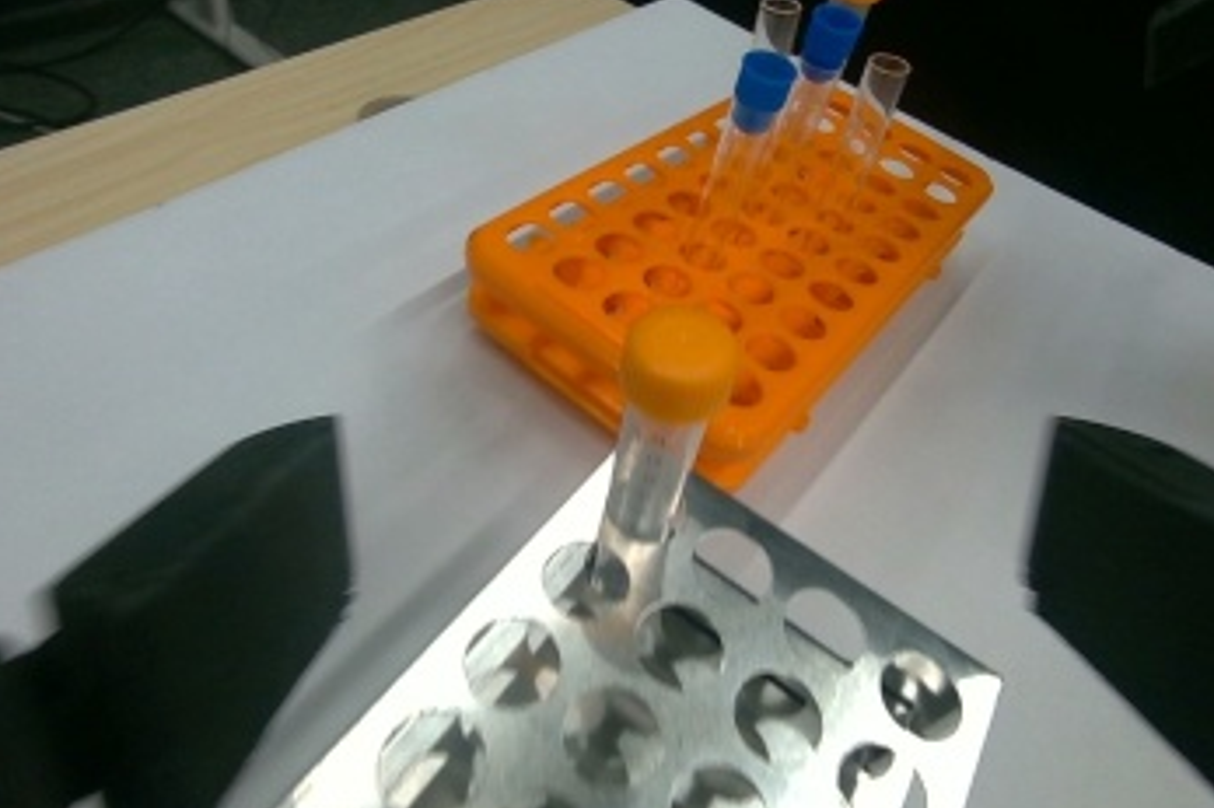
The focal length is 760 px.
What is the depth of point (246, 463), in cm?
7.2
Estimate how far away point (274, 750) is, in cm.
19.4
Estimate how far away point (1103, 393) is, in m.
0.354
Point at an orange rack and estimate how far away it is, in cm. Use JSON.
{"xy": [579, 260], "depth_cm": 26.6}
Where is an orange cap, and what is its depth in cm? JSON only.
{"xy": [676, 365], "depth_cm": 13.2}
